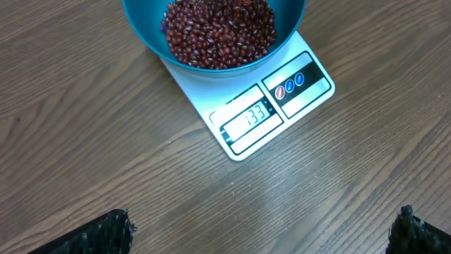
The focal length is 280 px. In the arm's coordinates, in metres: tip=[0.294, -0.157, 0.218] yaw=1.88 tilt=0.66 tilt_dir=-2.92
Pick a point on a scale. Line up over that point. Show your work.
Scale: at (273, 110)
Going straight down, the gripper lands at: (250, 197)
Gap right in the picture ≈ 0.024 m
Gap up in the picture ≈ 0.098 m
Picture right, in the arm's axes = (cos(yaw), sin(yaw)) = (cos(1.88), sin(1.88)) = (-0.304, 0.953)
Picture up, in the arm's axes = (-sin(yaw), cos(yaw)) = (-0.953, -0.304)
Move = gap right · picture right + gap up · picture up = 0.024 · (-0.304, 0.953) + 0.098 · (-0.953, -0.304) = (-0.101, -0.007) m
Goal = tip + move = (0.294, -0.157) + (-0.101, -0.007) = (0.193, -0.164) m
Distance to move = √((-0.101)² + (-0.007)²) = 0.101 m
Lined up already (within 0.02 m)? 0.101 ≥ 0.02, so no
